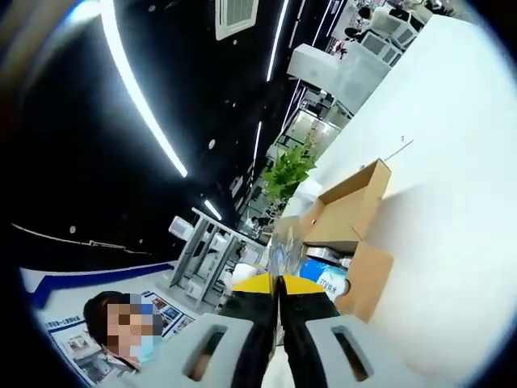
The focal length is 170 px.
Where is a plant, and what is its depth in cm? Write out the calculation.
Pixel: (283, 178)
Opposite edges: (276, 158), (304, 180)
Apparent span = sqrt((304 - 276)^2 + (180 - 158)^2) = 36 px
Actual span ≈ 19.4 cm
Depth = focal length * actual span / apparent span = 170 * 19.4 / 36 = 91.6 cm
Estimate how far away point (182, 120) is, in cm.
214.9
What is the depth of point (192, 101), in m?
2.081
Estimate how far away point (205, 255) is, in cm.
328.8
